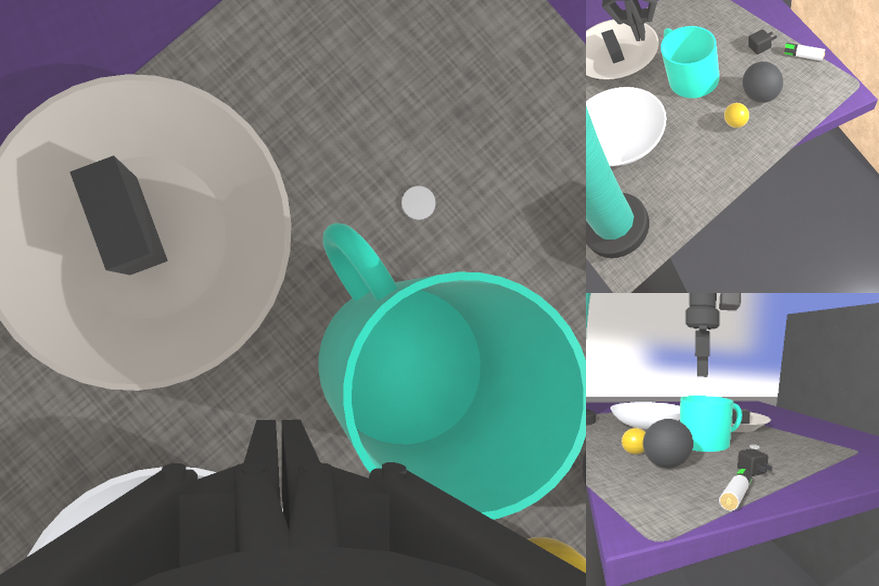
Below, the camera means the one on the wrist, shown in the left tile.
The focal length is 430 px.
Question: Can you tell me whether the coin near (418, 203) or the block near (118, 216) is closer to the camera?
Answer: the block

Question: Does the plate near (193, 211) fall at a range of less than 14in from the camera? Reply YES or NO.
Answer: YES

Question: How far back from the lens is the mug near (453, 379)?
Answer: about 234mm

